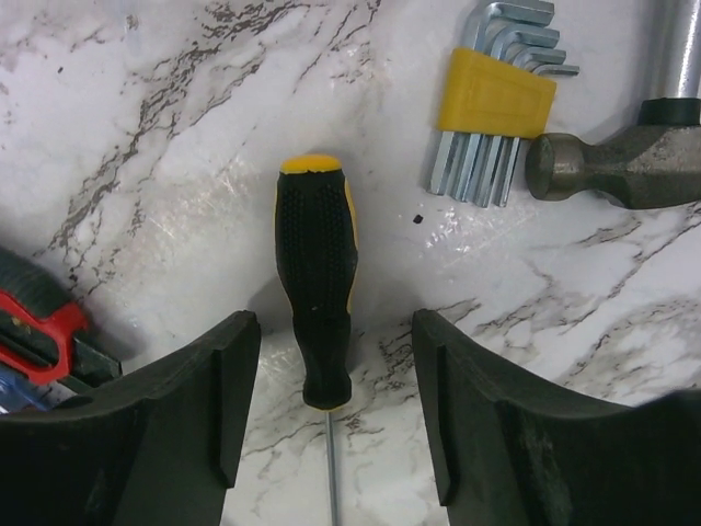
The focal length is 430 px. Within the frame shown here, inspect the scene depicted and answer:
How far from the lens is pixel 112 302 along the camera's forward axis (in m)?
0.151

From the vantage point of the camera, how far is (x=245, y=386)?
0.423ft

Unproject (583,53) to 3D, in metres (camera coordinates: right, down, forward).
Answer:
(0.070, -0.065, 0.130)

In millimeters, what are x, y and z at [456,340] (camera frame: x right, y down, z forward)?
(26, 19, 110)

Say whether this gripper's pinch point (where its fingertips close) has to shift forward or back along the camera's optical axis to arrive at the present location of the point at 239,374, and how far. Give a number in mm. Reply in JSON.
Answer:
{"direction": "back", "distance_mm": 27}

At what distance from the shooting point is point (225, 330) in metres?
0.122

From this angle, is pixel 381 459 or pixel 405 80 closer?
pixel 405 80

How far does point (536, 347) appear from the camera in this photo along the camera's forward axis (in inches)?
6.27

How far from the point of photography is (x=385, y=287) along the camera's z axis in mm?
151

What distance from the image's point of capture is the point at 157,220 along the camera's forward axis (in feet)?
0.470

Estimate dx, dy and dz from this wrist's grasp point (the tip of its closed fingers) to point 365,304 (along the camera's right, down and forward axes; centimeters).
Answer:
(1.0, -0.6, 0.4)

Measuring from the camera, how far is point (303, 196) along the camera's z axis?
0.120 meters

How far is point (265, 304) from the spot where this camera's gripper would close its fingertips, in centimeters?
2.6

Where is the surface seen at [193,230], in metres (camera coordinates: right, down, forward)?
(-0.054, -0.012, 0.144)

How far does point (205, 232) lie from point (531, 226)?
0.363 feet

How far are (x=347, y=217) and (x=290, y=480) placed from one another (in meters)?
0.115

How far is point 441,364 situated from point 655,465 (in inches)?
2.73

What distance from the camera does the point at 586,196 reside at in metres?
0.143

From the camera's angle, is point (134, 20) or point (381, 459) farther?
point (381, 459)

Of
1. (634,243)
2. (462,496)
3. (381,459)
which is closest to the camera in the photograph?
(462,496)

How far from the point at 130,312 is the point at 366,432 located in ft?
0.324

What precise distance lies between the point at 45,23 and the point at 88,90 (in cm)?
2.0

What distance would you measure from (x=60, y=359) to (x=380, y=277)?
0.109 m

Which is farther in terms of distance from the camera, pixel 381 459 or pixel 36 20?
pixel 381 459

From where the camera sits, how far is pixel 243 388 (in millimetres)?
126

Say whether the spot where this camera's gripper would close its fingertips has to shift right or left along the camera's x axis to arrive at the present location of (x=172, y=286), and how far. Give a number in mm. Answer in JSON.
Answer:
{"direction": "left", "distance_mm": 57}

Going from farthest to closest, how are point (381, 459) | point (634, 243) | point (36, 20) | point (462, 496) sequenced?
point (381, 459)
point (634, 243)
point (36, 20)
point (462, 496)
